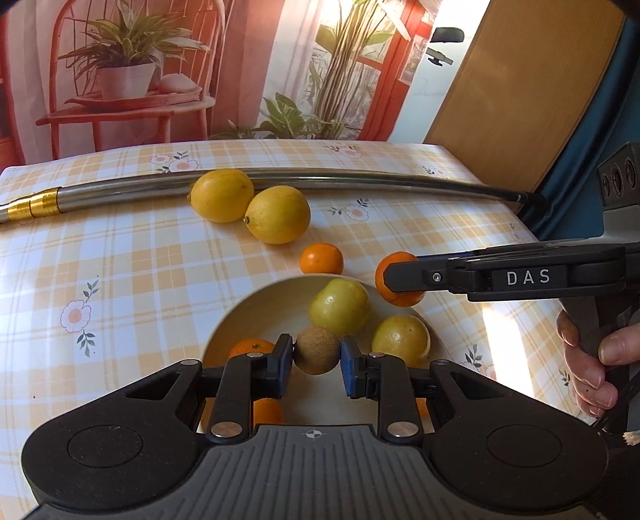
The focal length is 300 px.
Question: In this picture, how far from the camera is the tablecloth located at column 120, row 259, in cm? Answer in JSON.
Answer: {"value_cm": 23.4}

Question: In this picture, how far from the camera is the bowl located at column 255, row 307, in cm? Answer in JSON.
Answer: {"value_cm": 21.9}

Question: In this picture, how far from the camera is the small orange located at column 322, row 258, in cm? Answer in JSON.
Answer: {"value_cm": 25.8}

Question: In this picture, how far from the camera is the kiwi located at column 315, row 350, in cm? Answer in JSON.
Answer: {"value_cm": 13.7}

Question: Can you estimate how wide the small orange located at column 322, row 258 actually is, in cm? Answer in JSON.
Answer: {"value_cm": 2.7}

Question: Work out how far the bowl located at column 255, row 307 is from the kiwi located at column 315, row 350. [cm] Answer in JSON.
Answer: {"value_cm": 9.3}

